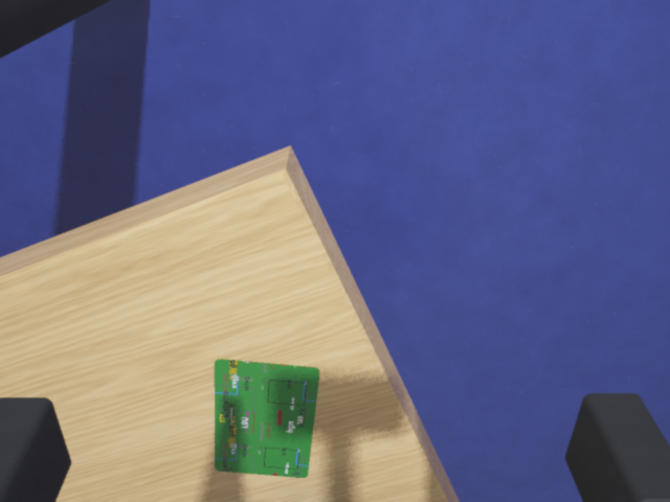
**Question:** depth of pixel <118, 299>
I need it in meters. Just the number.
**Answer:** 0.292

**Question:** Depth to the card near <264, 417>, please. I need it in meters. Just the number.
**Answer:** 0.331

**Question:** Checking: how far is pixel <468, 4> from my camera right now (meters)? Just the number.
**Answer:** 0.802

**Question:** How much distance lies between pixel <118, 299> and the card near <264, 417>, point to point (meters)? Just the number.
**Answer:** 0.101

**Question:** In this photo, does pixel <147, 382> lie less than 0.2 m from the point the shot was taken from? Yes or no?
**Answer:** no

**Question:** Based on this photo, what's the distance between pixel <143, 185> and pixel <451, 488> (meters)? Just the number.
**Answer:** 0.715

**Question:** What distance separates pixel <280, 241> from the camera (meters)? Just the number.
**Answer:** 0.273

